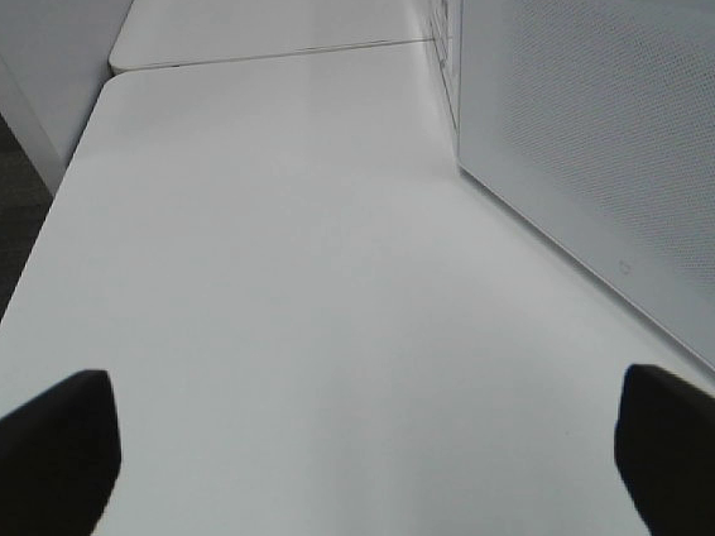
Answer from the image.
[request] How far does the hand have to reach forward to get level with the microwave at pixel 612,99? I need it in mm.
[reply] 256
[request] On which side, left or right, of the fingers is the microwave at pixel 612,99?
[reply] right
